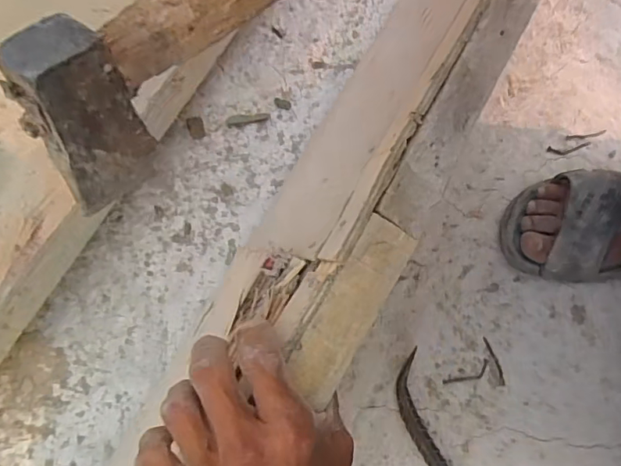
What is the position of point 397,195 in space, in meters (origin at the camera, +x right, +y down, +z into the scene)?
(0.057, -0.024, 0.325)

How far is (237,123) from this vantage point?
56.5 centimetres

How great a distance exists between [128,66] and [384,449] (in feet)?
1.243

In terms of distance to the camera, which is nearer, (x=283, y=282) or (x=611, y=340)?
(x=283, y=282)

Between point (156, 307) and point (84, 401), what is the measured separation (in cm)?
10.4

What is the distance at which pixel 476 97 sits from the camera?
13.78 inches

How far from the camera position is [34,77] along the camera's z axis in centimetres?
19.2

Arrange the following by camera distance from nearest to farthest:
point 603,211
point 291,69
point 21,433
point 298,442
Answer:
point 298,442 → point 603,211 → point 21,433 → point 291,69

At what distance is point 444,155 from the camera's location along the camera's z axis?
1.112ft

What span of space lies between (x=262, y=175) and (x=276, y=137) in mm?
46

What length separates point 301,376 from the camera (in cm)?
29.9

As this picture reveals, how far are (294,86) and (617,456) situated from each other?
496 mm

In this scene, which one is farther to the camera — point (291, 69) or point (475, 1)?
point (291, 69)

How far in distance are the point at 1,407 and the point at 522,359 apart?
1.600 ft

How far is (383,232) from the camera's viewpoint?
32.0 cm

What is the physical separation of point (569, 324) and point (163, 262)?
0.409 m

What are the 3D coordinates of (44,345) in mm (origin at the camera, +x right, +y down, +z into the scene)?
(-246, 107, 524)

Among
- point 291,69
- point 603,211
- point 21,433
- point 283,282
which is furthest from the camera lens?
point 291,69

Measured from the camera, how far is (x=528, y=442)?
0.445 m

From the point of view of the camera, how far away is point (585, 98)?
20.82 inches

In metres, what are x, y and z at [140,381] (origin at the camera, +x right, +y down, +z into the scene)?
(-0.155, 0.139, 0.503)

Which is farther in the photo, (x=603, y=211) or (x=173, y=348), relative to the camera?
(x=173, y=348)

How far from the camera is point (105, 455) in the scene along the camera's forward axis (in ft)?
1.602
